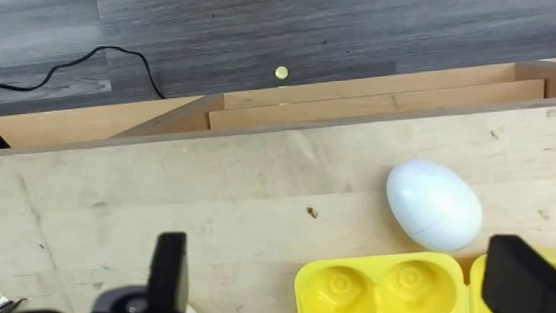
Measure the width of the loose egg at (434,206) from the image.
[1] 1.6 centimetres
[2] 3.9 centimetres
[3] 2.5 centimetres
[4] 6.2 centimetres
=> [4] 6.2 centimetres
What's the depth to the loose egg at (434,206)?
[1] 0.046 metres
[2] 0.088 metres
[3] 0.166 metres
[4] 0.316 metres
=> [4] 0.316 metres
